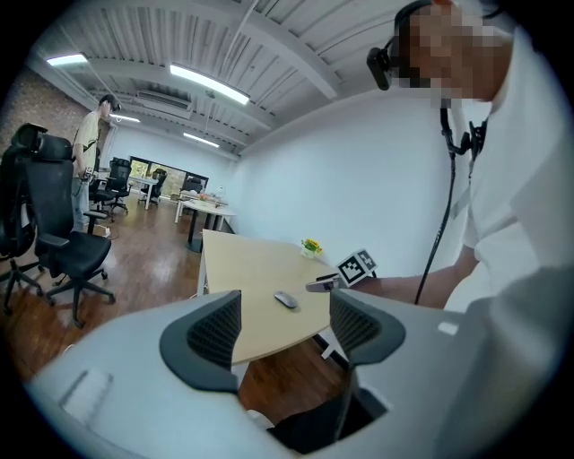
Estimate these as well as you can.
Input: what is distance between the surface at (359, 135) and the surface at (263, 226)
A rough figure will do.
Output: 1.9 metres
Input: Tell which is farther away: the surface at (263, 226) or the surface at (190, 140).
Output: The surface at (190, 140)
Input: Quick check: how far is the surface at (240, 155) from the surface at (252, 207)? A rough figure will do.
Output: 3.6 metres
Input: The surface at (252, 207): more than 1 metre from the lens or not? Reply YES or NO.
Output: YES
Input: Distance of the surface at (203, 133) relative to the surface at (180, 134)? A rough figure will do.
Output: 0.9 metres
